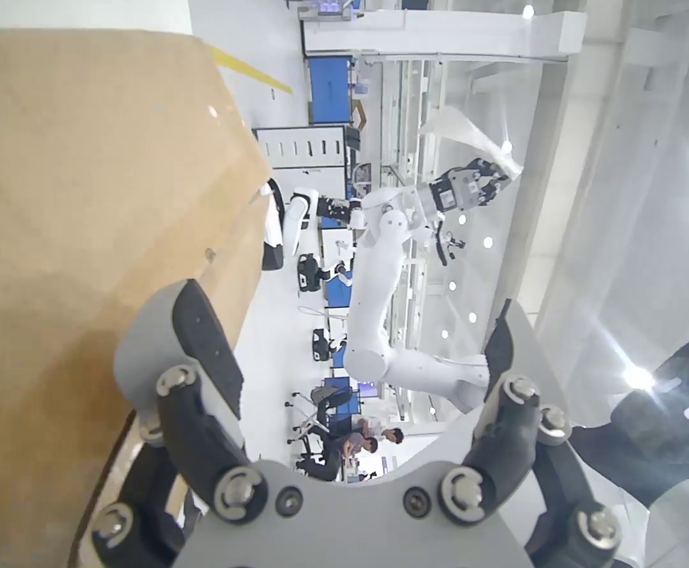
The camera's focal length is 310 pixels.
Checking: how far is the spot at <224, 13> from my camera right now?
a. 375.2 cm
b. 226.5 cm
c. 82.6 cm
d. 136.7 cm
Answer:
b. 226.5 cm
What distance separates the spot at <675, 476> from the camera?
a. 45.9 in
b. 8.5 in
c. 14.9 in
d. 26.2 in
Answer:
c. 14.9 in
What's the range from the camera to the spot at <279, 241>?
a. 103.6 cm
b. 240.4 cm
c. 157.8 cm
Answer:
b. 240.4 cm
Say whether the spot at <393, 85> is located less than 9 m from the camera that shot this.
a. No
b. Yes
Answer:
b. Yes
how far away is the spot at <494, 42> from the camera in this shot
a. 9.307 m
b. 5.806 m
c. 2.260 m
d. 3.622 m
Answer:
b. 5.806 m
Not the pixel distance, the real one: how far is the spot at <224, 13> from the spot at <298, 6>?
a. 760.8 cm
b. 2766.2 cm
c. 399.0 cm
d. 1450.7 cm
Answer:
c. 399.0 cm
